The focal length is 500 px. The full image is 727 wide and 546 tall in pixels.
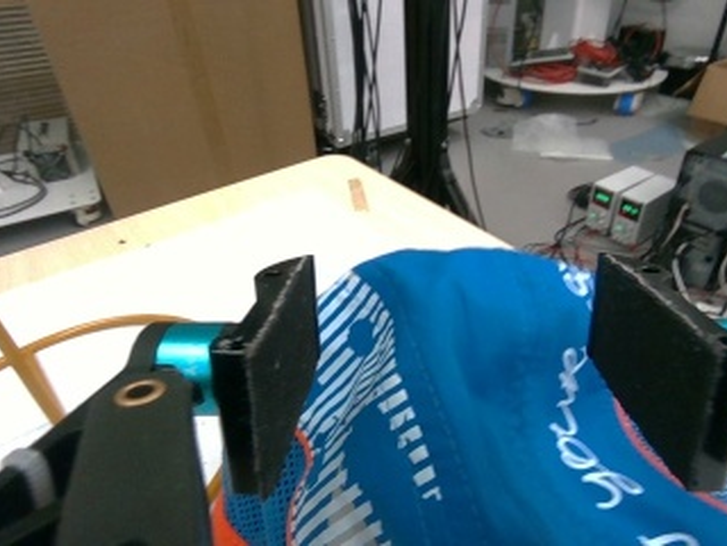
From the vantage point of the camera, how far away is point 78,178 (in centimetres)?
185.6

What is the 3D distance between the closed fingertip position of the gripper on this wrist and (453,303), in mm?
11

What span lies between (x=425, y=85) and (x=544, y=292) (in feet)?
3.76

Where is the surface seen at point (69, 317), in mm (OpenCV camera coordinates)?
(-173, 26, 306)

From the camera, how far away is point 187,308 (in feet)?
1.00

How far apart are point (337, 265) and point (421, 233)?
0.08 meters

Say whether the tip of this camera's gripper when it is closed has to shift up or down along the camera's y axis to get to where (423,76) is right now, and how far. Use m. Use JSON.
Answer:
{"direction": "up", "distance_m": 0.476}

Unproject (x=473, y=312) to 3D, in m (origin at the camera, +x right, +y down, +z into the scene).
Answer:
(0.028, 0.010, 0.122)

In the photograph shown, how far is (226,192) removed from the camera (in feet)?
1.55

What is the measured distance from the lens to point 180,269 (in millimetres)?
339

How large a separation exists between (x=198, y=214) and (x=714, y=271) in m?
1.30

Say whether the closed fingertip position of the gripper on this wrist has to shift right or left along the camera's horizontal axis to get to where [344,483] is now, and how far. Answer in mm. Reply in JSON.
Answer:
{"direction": "left", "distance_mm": 22}

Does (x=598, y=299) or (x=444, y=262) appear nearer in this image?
(x=598, y=299)

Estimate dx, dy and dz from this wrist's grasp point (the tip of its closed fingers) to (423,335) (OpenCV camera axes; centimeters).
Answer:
(-0.4, 0.8, 0.3)

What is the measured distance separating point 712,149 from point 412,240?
114.9 cm

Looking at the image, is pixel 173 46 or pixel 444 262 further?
pixel 173 46

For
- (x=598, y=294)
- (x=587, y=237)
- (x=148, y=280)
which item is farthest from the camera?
(x=587, y=237)

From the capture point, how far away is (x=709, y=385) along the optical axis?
0.213ft

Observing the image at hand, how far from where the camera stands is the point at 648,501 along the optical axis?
0.389 feet

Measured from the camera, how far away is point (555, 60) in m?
2.50

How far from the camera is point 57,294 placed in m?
0.33

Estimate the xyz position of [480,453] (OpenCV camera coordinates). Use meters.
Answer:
(0.024, 0.037, 0.101)

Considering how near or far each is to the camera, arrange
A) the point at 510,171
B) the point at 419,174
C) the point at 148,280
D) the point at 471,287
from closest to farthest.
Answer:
the point at 471,287 → the point at 148,280 → the point at 419,174 → the point at 510,171

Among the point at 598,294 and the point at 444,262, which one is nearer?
the point at 598,294

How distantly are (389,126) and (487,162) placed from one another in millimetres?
441

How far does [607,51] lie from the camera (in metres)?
2.42
